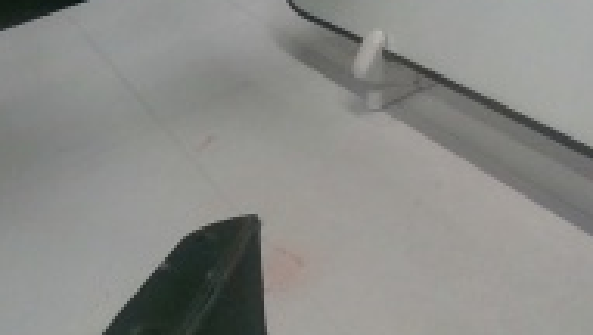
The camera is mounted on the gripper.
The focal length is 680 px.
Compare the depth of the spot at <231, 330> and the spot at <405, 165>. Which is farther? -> the spot at <405, 165>
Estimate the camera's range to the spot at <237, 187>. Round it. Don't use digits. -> twenty-nine centimetres
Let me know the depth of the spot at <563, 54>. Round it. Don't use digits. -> twenty-two centimetres
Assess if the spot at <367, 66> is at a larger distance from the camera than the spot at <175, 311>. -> yes
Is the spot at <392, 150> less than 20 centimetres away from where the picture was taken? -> no
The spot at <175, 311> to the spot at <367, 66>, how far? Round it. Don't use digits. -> twenty-four centimetres
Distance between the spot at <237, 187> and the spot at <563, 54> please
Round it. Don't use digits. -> fourteen centimetres
